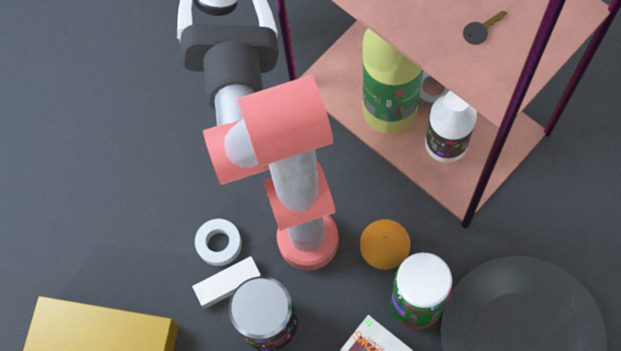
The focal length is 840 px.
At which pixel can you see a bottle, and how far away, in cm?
(450, 128), 104.3 cm

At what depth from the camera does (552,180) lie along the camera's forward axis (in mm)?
1128

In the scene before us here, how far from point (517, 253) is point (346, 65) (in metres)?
0.352

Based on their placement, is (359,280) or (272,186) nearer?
(272,186)

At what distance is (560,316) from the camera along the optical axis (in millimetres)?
1061

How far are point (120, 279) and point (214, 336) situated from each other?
0.149 metres

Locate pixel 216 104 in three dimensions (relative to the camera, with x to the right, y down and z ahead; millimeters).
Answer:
(-102, -77, 913)

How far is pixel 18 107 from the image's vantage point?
3.967ft

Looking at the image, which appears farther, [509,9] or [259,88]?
[259,88]

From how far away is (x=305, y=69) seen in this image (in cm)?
120.5

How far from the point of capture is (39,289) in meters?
1.115

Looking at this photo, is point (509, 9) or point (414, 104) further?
point (414, 104)

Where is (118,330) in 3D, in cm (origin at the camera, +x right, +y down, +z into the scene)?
(-23.8, 19.3, 104.2)

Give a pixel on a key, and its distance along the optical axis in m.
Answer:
(480, 29), 0.846 m

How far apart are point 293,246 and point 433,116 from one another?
0.243 metres

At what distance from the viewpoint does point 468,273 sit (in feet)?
3.502

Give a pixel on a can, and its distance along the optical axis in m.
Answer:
(263,313), 0.977 m

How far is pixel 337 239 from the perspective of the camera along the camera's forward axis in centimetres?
109.4

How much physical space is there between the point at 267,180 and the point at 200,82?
0.332 meters

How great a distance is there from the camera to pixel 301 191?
2.747 feet
